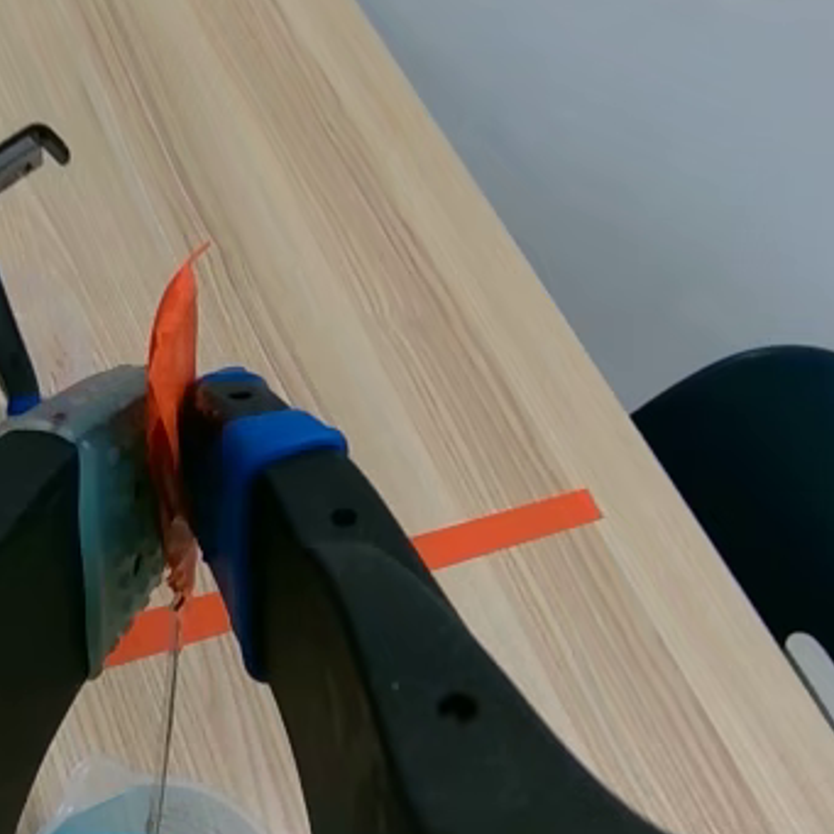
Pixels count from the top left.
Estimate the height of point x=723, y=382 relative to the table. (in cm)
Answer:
1.7 cm
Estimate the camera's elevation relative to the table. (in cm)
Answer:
40.5 cm
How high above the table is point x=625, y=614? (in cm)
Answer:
0.0 cm
